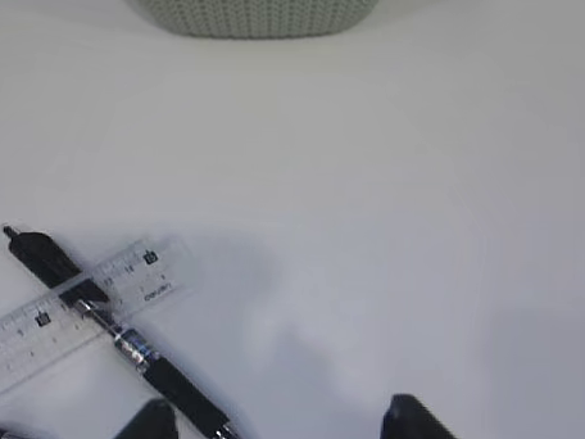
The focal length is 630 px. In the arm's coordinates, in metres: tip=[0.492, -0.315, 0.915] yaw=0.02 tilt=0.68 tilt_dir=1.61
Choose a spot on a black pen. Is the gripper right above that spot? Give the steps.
Black pen: at (127, 344)
Where the gripper would land: (276, 431)
Gap right in the picture ≈ -0.059 m
Gap up in the picture ≈ 0.035 m
Picture right, in the arm's axes = (cos(yaw), sin(yaw)) = (cos(0.02), sin(0.02)) = (1.000, 0.020)
Picture up, in the arm's axes = (-sin(yaw), cos(yaw)) = (-0.020, 1.000)
Move = gap right × picture right + gap up × picture up = -0.059 × (1.000, 0.020) + 0.035 × (-0.020, 1.000) = (-0.060, 0.034) m
Target = tip + move = (0.492, -0.315) + (-0.060, 0.034) = (0.432, -0.281) m
Distance to move = √((-0.060)² + 0.034²) = 0.069 m
Lined up (within 0.02 m)? 0.069 ≥ 0.02, so no
